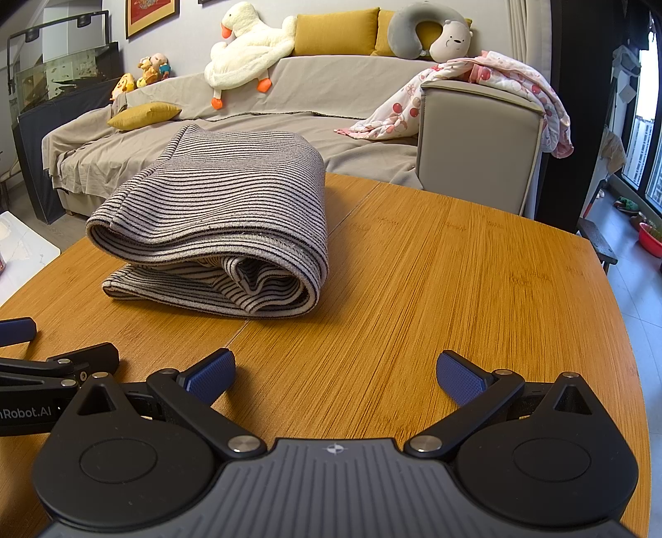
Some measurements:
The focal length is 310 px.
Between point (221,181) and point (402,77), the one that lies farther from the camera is point (402,77).
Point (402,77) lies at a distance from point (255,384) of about 121 cm.
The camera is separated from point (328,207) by 30 cm.
